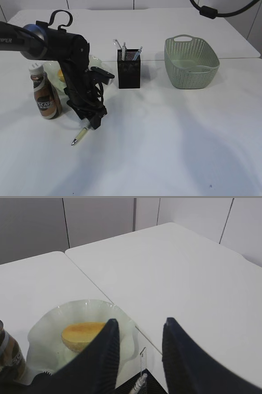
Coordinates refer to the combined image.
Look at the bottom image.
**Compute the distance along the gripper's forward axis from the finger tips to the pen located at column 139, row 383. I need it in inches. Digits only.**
4.9

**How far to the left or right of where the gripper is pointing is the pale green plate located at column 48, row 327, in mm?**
left: 199

